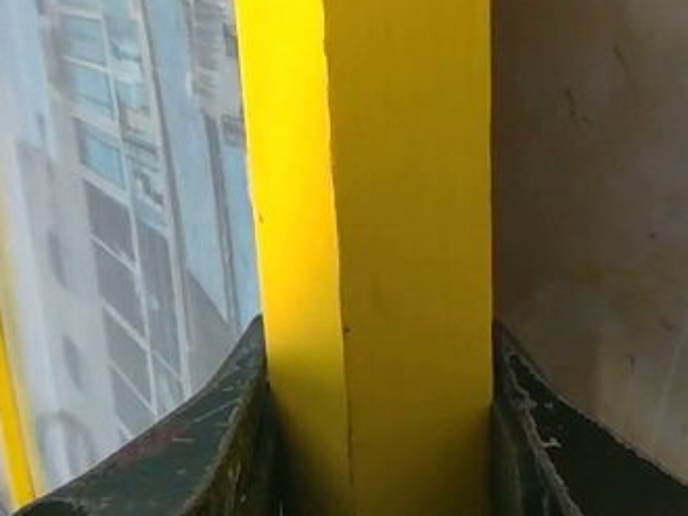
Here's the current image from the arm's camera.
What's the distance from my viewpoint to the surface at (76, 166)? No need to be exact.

Approximately 30 centimeters.

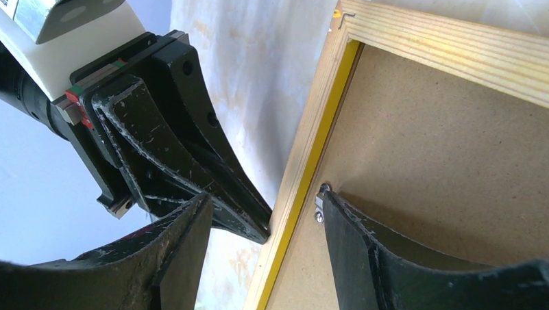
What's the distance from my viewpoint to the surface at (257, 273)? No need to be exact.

Approximately 20 centimeters.

